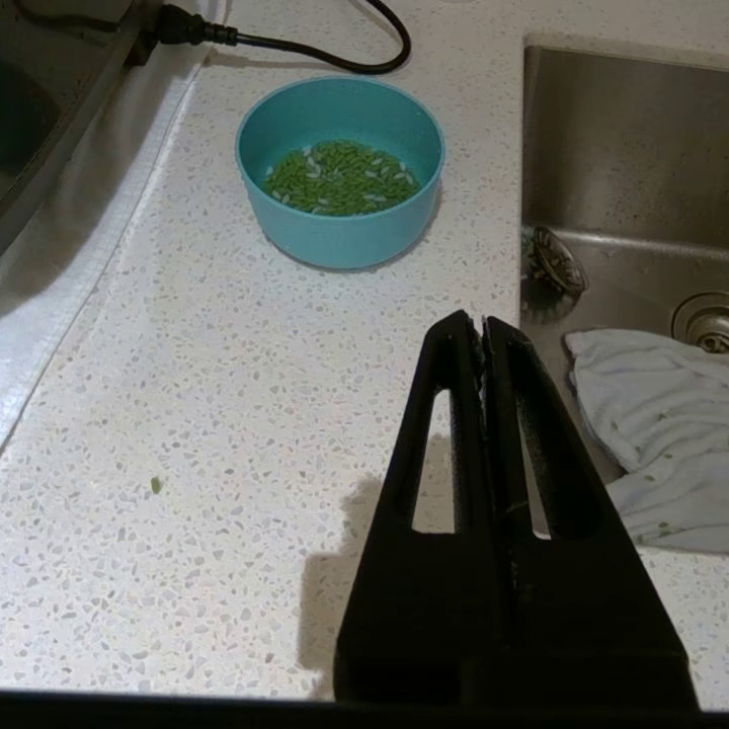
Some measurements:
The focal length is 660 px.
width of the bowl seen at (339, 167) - 10.6 cm.
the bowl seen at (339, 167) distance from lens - 37.8 cm.
